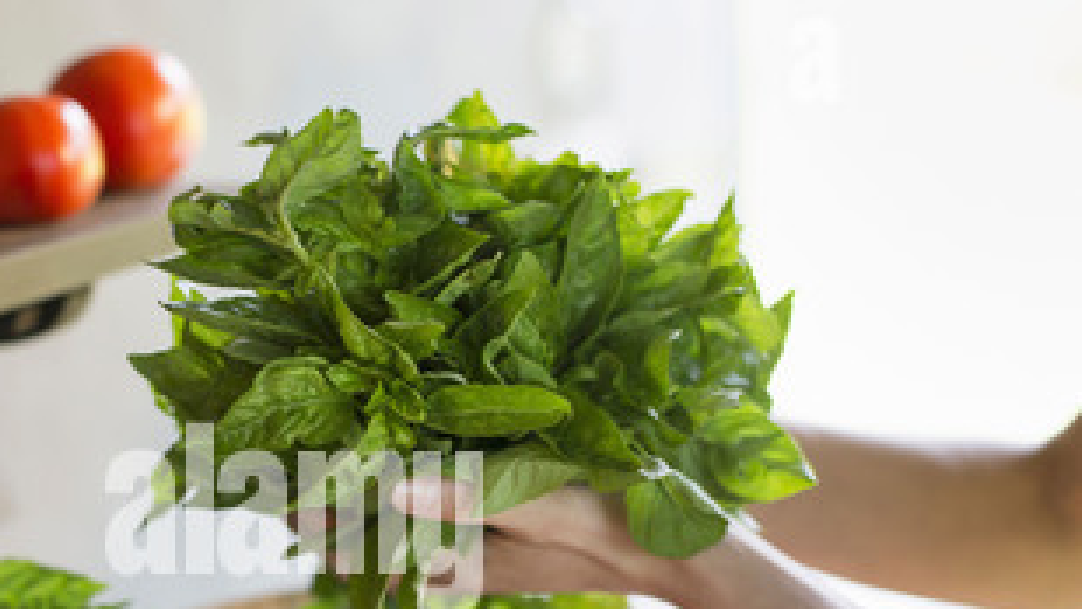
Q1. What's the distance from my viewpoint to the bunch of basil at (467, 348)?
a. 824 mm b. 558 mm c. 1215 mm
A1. c

